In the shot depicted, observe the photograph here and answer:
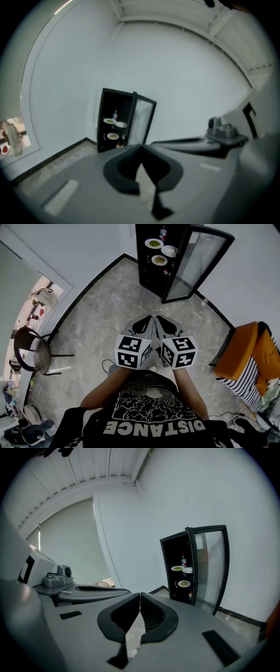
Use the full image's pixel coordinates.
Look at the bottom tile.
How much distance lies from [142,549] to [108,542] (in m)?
0.636

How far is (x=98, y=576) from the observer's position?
43.54 inches

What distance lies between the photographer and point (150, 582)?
1.344 metres

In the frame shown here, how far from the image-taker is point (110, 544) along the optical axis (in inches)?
41.52

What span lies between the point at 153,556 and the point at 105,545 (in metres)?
0.919

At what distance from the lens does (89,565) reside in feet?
3.410

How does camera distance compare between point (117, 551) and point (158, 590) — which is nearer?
point (117, 551)

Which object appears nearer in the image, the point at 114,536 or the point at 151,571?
the point at 114,536

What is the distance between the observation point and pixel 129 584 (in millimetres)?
1199

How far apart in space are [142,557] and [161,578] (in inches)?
26.96

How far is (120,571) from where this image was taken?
113.4 centimetres

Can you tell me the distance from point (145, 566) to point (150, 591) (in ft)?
1.930

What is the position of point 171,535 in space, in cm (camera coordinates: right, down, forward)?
(29.4, -23.0, 56.0)

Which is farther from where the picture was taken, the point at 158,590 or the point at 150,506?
the point at 158,590

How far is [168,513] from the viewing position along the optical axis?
836mm

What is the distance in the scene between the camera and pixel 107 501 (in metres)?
0.958

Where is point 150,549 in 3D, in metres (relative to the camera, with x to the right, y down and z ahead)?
(0.194, -0.223, 1.300)
